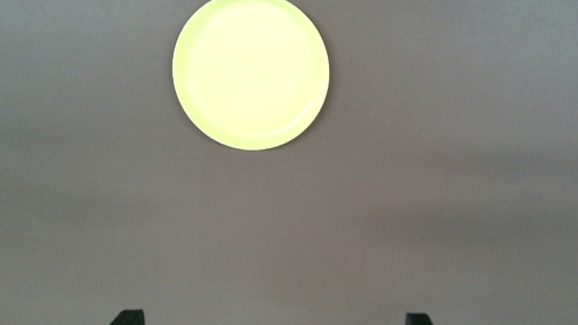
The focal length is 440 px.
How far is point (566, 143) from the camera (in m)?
0.559
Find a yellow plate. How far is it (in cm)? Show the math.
Position in the image: (251, 62)
Edge pixels: (173, 70), (328, 70)
Size in the image = 328 - 173 = 155 px
Actual size ≈ 18.4 cm
Distance from the camera = focal length · actual size / size in the image = 440 · 18.4 / 155 = 52.2 cm
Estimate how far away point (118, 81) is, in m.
0.541
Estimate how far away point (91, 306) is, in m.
0.623
